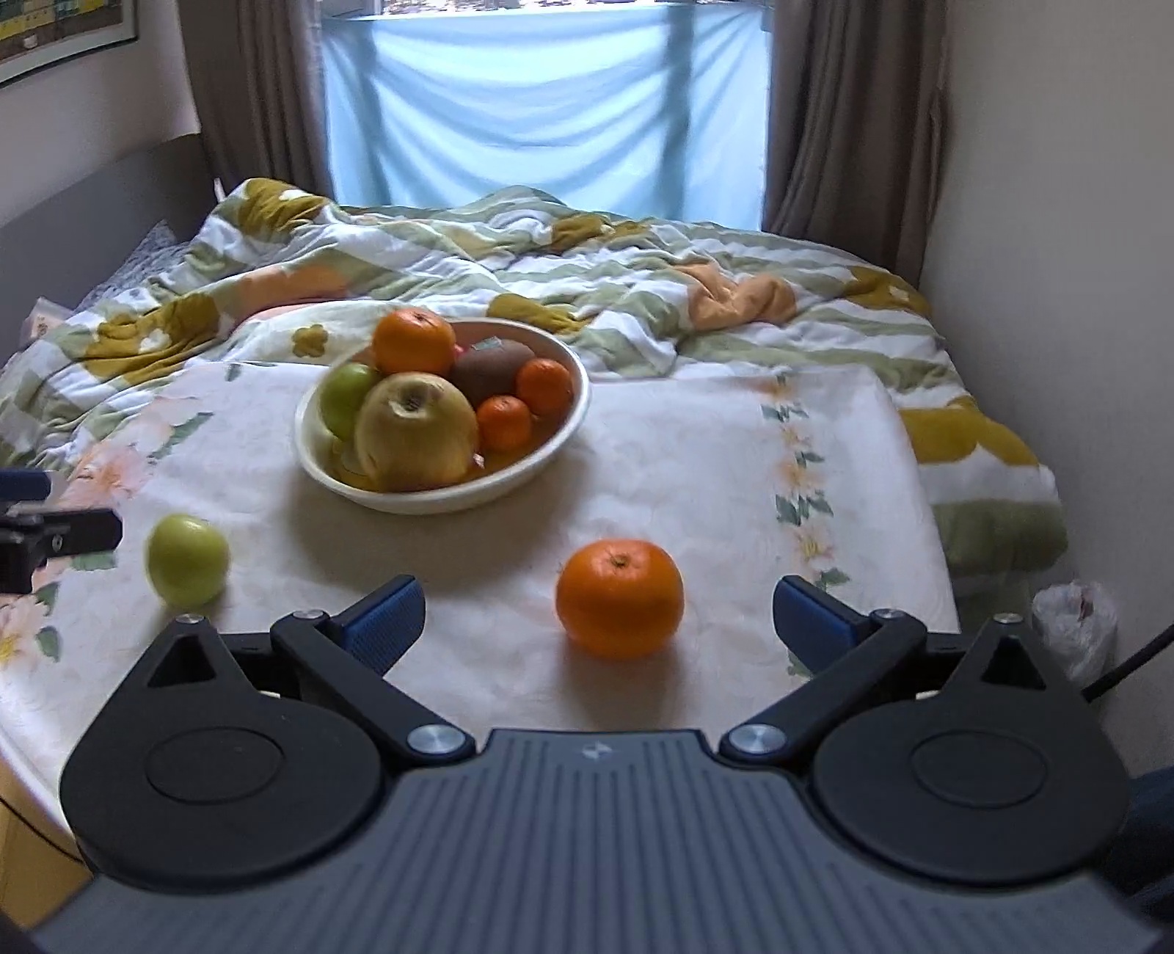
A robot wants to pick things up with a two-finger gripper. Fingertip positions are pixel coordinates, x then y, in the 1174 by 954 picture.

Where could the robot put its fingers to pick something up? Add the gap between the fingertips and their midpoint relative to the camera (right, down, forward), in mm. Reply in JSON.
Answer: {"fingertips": [[169, 640], [216, 517]], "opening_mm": 87, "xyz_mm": [-222, 68, 237]}

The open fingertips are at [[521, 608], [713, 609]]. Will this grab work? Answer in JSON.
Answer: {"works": true}

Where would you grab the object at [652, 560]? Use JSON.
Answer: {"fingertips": [[535, 608], [701, 619]]}

